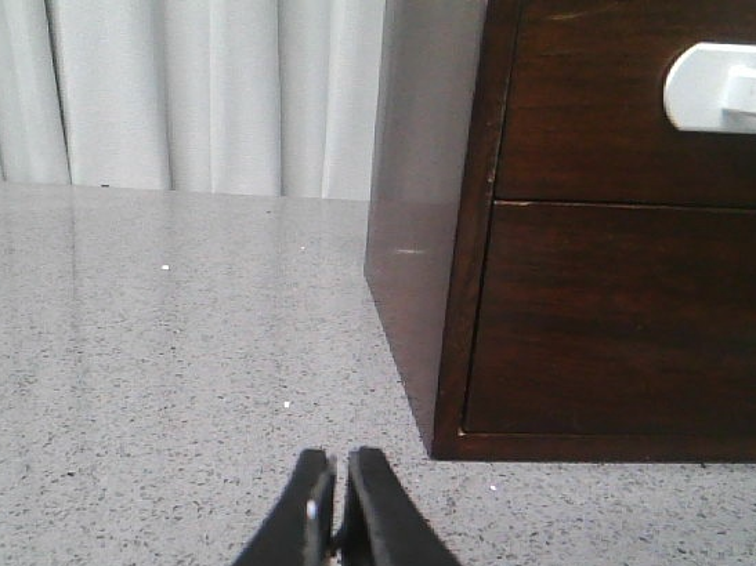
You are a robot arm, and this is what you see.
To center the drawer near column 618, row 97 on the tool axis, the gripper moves 10 centimetres right and 6 centimetres up.
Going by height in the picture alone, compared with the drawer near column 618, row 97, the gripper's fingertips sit lower.
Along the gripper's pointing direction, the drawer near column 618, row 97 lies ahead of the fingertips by 15 centimetres.
